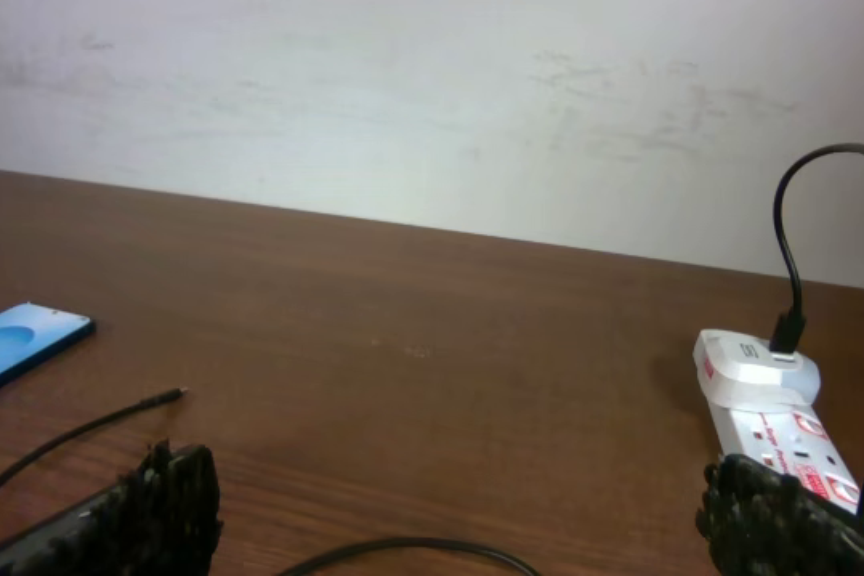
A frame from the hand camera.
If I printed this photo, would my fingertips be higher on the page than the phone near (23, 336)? no
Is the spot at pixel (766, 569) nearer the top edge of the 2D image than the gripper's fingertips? no
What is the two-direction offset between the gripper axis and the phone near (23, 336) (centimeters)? 33.4 centimeters to the left, 12.3 centimeters down
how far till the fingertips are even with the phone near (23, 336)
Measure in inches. 10.2 inches
